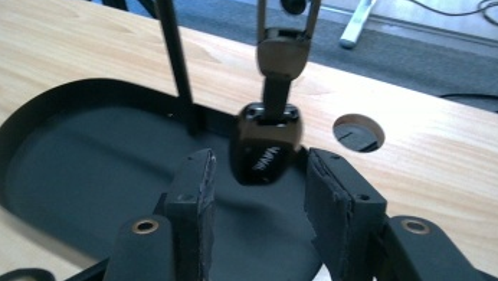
gripper opening for the dark key fob (meters)	0.045
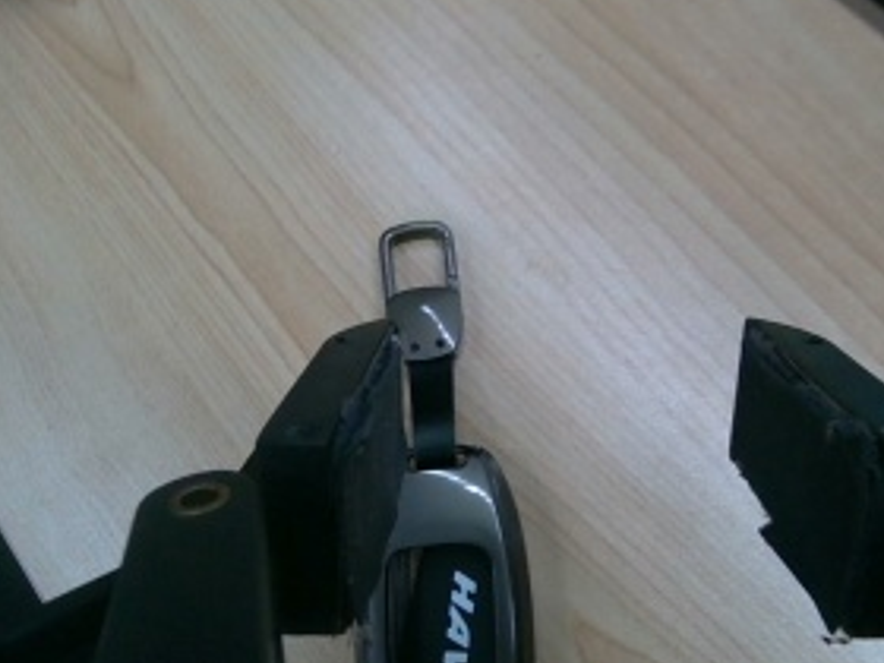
gripper opening for the grey metal key clip at x=424, y=317 (meters)	0.019
